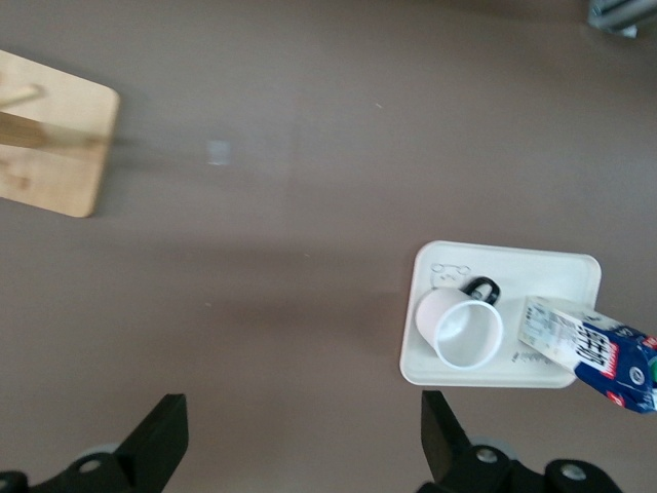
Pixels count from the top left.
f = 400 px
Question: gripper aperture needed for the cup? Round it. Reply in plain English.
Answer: 4 inches or so.

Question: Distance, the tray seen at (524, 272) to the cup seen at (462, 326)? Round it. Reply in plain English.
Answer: My estimate is 5 inches.

